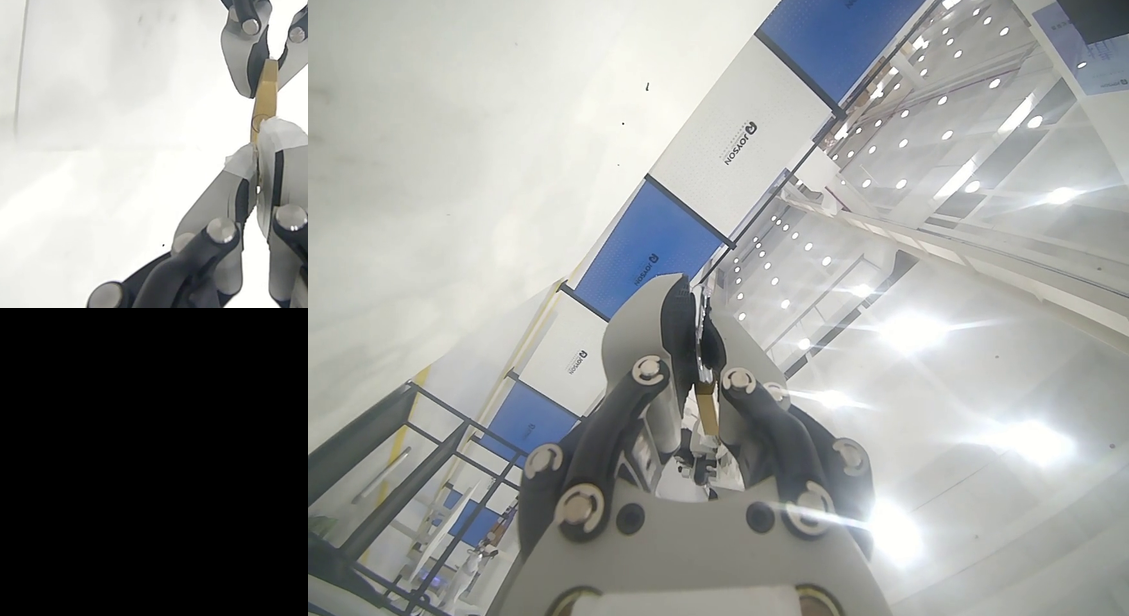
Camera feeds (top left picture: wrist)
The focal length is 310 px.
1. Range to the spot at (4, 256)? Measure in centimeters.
around 26.9 centimeters
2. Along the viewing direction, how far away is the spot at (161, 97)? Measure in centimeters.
around 27.8 centimeters
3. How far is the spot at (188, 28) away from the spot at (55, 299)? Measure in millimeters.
around 268 millimeters
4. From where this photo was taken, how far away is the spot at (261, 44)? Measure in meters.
around 0.148 meters
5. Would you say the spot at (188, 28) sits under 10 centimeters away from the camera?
no
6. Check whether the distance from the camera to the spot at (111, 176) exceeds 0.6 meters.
no
